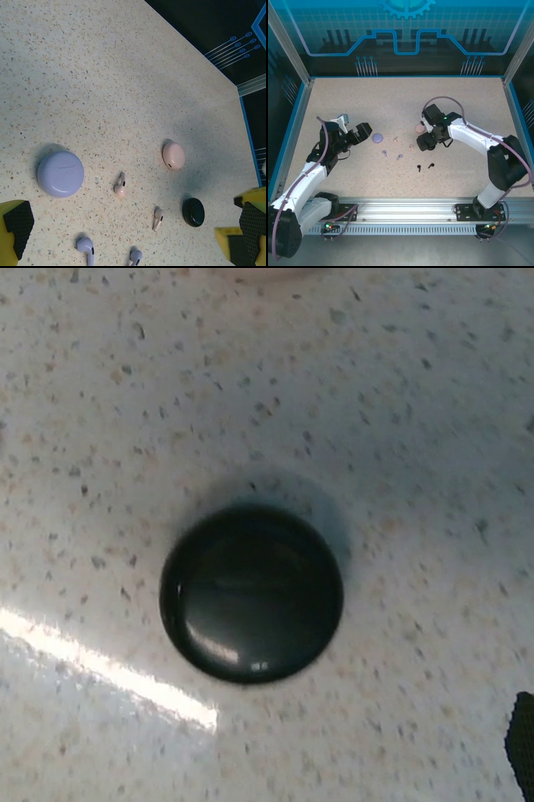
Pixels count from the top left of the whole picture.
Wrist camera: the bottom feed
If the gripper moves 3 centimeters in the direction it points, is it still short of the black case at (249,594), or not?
yes
